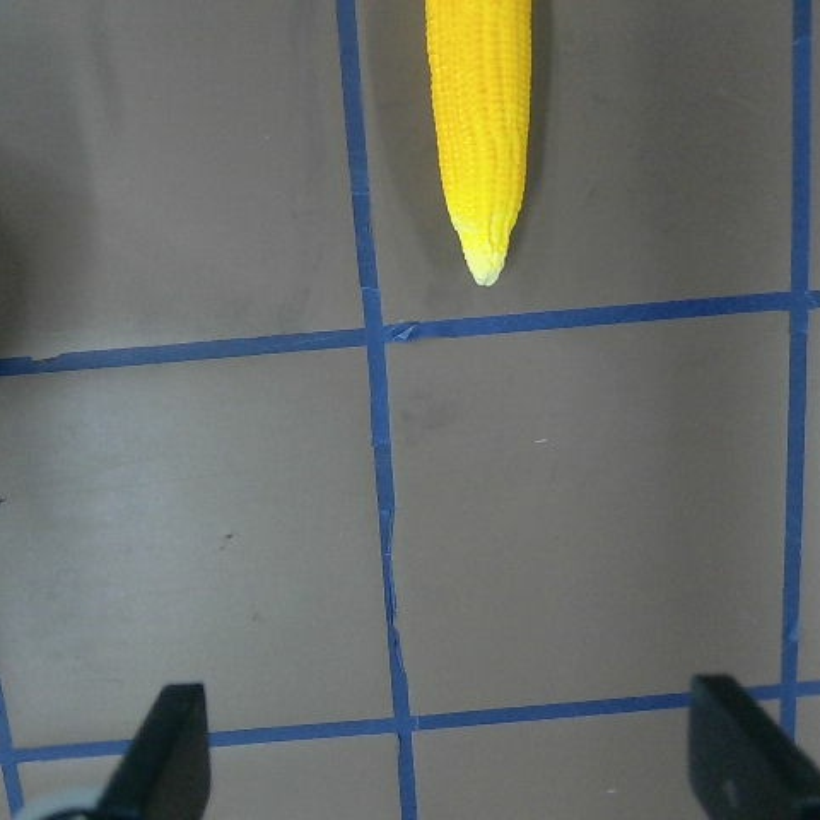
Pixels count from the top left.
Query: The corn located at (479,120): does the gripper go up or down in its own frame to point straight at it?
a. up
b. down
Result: a
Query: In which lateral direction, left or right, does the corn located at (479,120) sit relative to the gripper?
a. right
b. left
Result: a
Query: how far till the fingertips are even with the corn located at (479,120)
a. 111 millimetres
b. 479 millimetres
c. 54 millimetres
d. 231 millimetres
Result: d
